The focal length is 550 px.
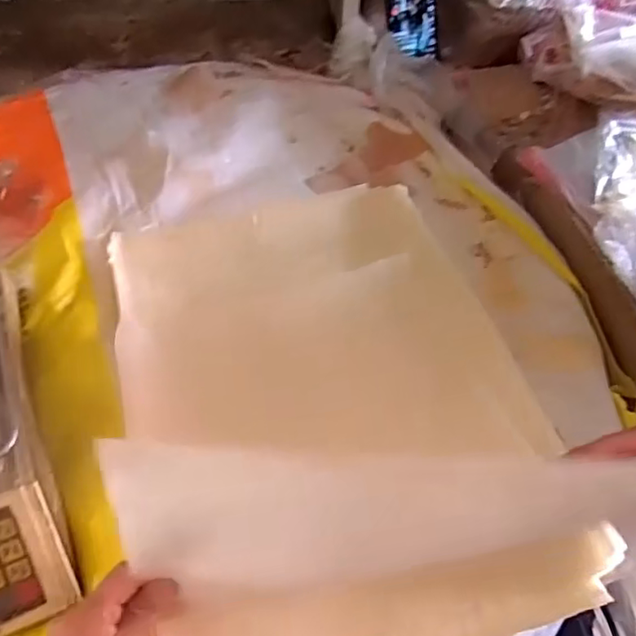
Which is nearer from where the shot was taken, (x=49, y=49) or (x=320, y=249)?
(x=320, y=249)

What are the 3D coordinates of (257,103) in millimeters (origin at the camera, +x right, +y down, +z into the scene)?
(-85, -299, 783)

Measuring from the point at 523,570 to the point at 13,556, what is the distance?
1.239ft

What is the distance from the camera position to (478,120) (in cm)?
79.4

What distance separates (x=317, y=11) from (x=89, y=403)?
938 mm

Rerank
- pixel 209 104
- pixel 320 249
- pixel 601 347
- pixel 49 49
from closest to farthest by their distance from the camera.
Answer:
1. pixel 601 347
2. pixel 320 249
3. pixel 209 104
4. pixel 49 49

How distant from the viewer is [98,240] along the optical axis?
1.997ft

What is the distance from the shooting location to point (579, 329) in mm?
565

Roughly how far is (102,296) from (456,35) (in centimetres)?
68.6

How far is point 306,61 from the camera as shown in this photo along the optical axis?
0.978m

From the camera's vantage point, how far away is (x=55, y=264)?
0.586 m

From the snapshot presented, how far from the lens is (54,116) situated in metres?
0.766

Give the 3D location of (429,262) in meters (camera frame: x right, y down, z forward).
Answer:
(0.119, -0.059, 0.596)

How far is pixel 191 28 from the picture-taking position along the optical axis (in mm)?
1029

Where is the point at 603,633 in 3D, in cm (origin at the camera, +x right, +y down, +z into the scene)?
(25.8, 28.4, 49.4)

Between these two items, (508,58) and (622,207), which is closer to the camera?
(622,207)

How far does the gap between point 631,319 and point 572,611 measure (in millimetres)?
261

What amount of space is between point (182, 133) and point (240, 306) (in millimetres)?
288

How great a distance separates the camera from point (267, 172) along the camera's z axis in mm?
717

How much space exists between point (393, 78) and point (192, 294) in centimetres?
48.1

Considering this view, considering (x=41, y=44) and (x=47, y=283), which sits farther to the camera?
(x=41, y=44)

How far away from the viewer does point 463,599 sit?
42.4cm

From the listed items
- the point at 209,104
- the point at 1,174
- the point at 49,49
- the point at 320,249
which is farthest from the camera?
the point at 49,49
